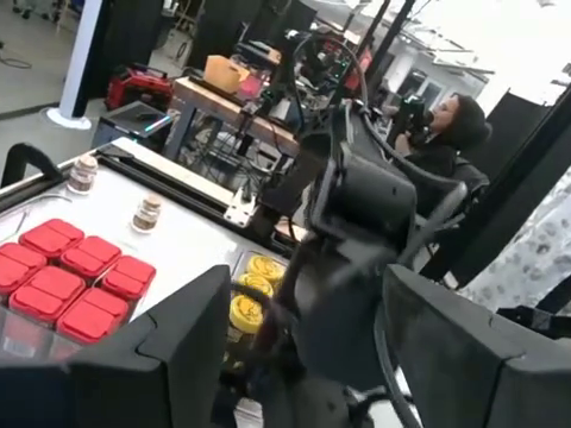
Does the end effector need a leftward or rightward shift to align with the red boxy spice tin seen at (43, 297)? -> left
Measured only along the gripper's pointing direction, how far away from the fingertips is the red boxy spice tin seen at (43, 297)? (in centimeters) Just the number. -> 22
